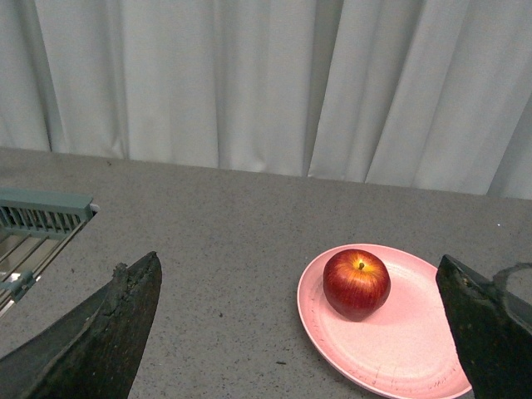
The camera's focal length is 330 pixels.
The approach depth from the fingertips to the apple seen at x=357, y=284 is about 8.0 inches.
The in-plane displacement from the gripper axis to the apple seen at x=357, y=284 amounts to 3.8 inches to the right and 7.9 inches down.
